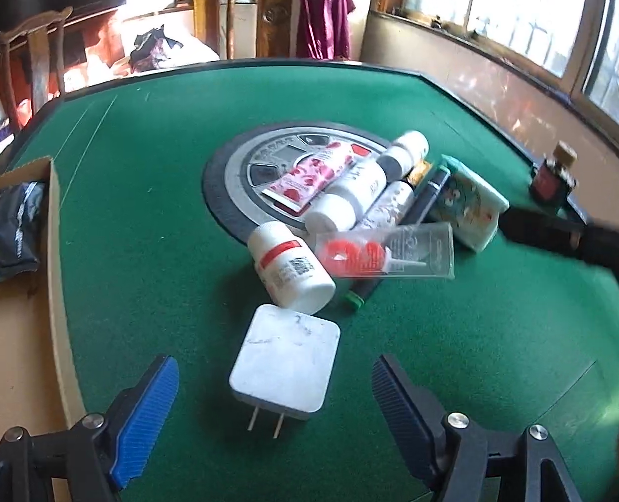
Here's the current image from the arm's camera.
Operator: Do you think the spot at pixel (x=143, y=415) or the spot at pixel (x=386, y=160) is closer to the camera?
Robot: The spot at pixel (x=143, y=415).
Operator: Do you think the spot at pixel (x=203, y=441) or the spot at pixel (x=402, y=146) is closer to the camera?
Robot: The spot at pixel (x=203, y=441).
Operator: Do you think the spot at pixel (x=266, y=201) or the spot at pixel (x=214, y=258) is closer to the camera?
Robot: The spot at pixel (x=214, y=258).
